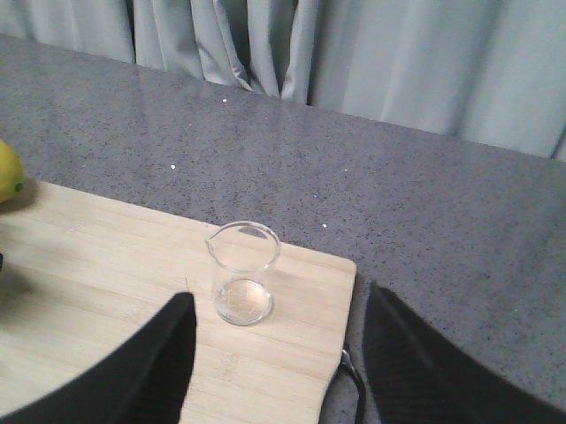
Query: Would moving the gripper 5 inches in its pointing direction leave it still before the lemon?
Result: Yes
Query: In the photo, does the lemon appear to the left of the hand?
Result: Yes
